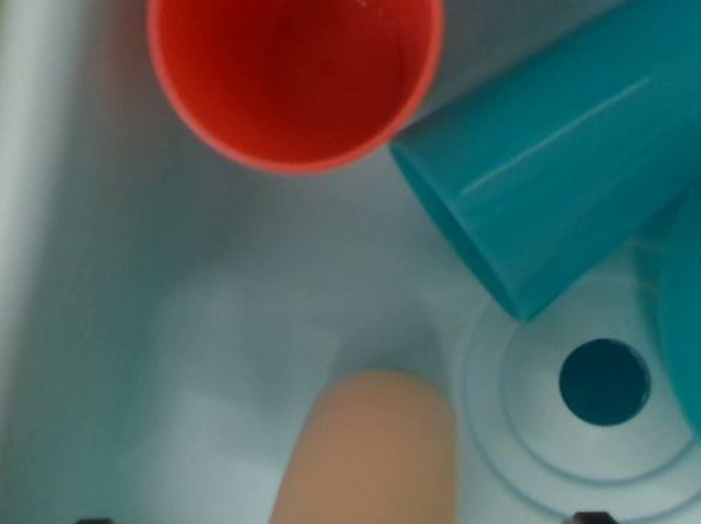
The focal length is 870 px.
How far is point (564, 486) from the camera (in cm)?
18.4
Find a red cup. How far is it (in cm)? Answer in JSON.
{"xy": [296, 7], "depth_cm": 16.9}
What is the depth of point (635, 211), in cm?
15.2
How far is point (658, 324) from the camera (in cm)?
17.9
